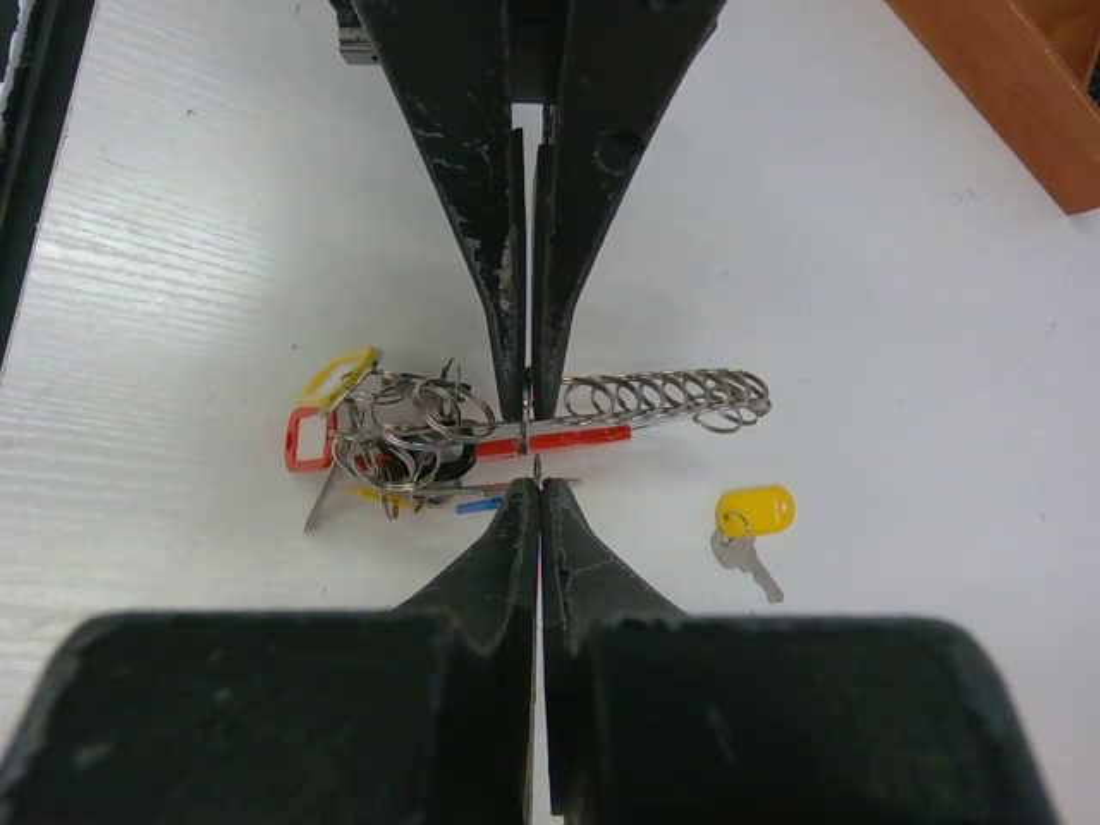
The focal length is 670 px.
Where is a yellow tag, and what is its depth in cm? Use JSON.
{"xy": [762, 511], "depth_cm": 32.0}
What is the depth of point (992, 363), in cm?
41.7
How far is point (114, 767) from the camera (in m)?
0.03
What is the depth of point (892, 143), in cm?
39.0
